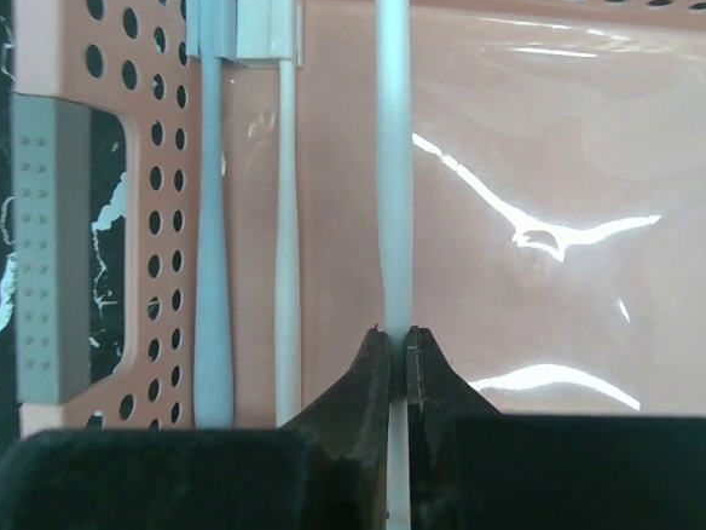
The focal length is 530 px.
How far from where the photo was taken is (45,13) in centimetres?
13.5

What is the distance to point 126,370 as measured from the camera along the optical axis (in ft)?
0.573

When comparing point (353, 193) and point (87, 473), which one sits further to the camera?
point (353, 193)

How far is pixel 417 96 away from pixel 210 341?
0.411 feet

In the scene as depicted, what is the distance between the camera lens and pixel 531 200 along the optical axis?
0.662 ft

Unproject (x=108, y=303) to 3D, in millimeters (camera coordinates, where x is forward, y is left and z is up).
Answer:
(229, 101, -16)

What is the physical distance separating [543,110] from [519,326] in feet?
0.282

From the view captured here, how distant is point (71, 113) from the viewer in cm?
14.2

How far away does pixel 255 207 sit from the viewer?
0.690 ft

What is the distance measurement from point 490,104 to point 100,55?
131mm

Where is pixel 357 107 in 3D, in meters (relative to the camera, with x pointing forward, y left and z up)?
(0.205, -0.002, 0.061)

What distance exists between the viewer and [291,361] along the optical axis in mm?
216

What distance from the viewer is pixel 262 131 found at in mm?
206

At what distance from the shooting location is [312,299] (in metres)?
0.217

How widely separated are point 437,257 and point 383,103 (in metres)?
0.097

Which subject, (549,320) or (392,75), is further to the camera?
(549,320)
